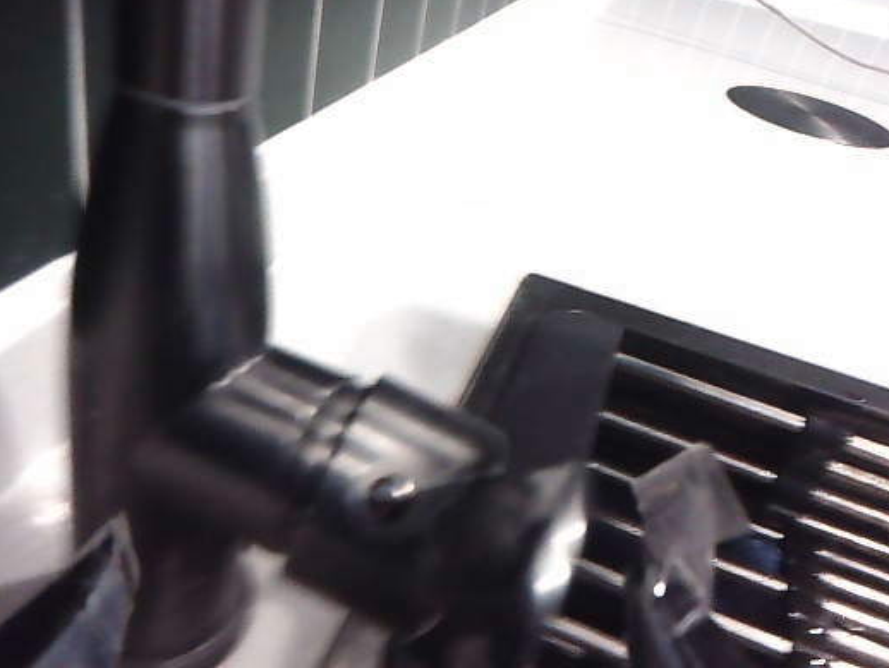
(1) How far must the arm move sideways so the gripper is aligned with the faucet at 215,440? Tell me briefly.
Solution: Close to 1.4in to the left.
(2) In the approach direction, what's the distance between the fingertips and the faucet at 215,440? Tell me briefly.
Solution: Something like 2.0in.
